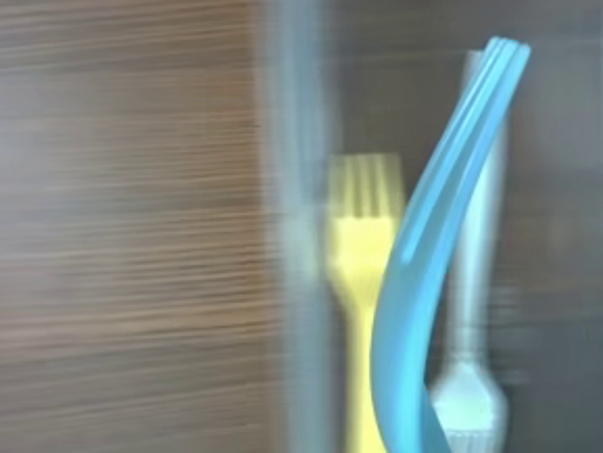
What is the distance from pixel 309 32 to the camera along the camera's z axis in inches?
10.15

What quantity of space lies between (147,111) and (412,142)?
0.10m

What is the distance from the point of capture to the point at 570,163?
0.827ft

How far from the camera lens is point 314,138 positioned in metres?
0.26

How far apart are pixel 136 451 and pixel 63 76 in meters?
0.14

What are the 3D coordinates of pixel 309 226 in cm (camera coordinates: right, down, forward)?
(0.4, 0.0, 26.1)

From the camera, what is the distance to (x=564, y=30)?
250 millimetres

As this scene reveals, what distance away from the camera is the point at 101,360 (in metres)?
0.27

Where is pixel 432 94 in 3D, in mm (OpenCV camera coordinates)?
(50, -50, 255)

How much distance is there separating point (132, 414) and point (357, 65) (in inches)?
6.12

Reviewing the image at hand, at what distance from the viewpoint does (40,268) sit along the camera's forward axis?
0.27 metres

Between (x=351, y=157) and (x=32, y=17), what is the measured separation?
121 millimetres

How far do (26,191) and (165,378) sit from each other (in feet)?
0.28

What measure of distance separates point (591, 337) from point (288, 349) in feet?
0.39

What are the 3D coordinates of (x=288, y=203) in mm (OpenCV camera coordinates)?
(-4, -8, 261)

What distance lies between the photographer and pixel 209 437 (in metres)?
0.27

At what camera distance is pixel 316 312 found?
10.34 inches

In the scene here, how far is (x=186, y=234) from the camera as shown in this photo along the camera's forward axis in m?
0.27
